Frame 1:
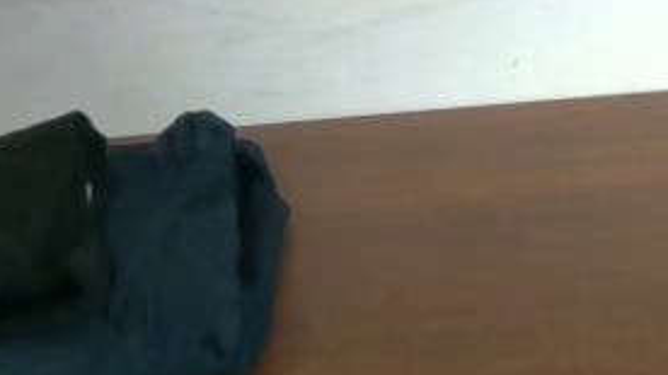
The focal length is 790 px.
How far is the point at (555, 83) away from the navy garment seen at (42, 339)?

434 mm.

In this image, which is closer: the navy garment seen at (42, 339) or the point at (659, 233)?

The navy garment seen at (42, 339).

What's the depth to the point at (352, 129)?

607 mm.

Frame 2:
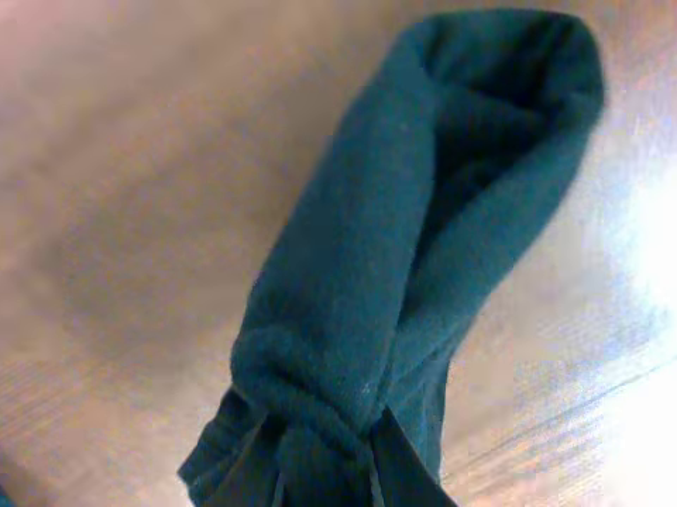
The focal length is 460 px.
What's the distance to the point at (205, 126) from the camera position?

256 mm.

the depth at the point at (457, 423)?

265 mm.

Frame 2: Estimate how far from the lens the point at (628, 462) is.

263 mm.

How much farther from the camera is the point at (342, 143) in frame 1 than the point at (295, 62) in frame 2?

335 mm.

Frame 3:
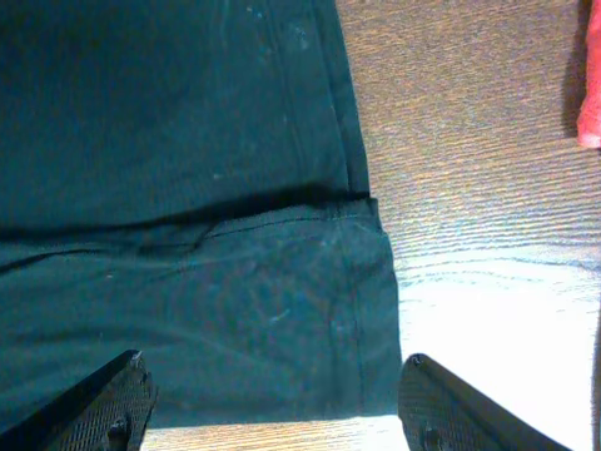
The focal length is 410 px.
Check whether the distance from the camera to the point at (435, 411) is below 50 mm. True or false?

False.

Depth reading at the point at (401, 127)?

209 mm.

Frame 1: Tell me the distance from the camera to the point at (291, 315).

409 mm.

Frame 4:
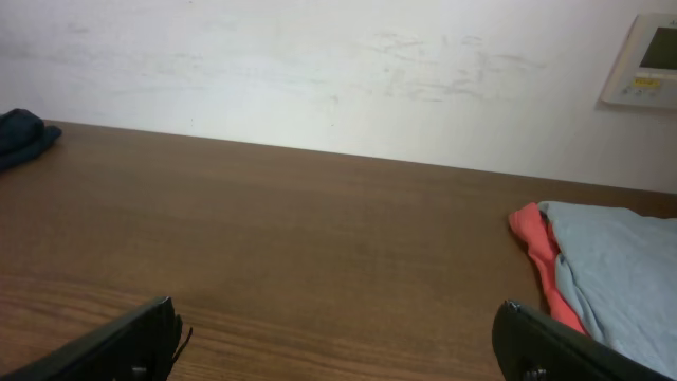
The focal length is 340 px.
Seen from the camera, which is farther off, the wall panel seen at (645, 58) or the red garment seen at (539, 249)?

The wall panel.

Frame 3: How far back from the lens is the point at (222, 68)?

203 mm.

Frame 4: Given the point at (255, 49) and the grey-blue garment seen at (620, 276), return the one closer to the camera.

The grey-blue garment seen at (620, 276).

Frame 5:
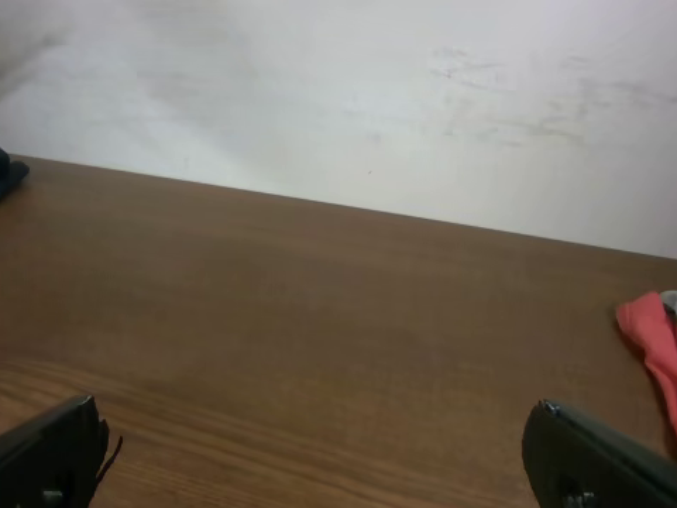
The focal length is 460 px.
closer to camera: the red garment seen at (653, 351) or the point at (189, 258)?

The red garment seen at (653, 351).

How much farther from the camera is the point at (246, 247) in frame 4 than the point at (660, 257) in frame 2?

128 mm.

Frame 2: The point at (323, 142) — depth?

254 mm.

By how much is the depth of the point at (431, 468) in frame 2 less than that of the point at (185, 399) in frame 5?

53 mm.

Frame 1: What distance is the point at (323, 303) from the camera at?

415 mm.

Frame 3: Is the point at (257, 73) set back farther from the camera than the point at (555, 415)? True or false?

False.

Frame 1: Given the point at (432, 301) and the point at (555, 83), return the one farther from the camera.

The point at (555, 83).

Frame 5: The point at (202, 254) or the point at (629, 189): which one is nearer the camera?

The point at (202, 254).

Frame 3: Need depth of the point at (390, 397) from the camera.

233 mm.

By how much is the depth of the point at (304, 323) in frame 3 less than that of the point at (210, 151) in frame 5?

409 mm.

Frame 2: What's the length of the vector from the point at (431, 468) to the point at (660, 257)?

174 mm.

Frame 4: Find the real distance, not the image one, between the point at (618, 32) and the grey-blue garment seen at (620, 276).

357 mm.

